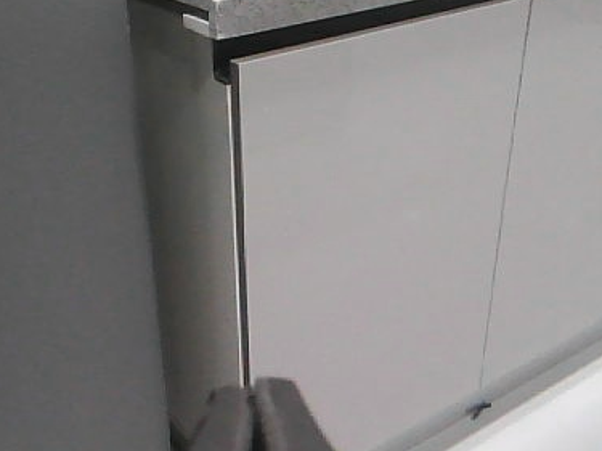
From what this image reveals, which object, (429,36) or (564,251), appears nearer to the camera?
(429,36)

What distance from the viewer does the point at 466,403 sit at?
1394mm

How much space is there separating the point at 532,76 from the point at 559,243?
1.120 feet

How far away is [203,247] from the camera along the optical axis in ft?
3.29

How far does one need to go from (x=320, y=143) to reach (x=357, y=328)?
30.2 centimetres

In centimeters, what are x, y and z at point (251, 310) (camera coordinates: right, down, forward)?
(-6.2, 10.5, 96.7)

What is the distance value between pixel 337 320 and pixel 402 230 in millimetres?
152

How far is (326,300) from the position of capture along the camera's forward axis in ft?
3.42

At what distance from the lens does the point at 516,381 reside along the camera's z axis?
1.47m

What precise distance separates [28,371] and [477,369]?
2.912 feet

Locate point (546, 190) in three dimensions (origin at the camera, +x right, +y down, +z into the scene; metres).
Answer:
(0.391, -0.057, 1.286)

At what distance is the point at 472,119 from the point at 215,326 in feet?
1.48

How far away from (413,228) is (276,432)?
3.356 ft

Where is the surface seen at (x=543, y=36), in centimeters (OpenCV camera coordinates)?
(34.0, -26.7, 113.2)

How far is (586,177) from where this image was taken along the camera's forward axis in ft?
4.39

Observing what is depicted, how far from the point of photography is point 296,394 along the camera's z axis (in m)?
0.11

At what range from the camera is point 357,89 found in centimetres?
93.5

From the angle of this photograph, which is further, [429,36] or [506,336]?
[506,336]

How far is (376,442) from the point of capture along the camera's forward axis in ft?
4.09

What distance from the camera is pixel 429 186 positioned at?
109.3 centimetres

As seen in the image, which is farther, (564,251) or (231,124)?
(564,251)
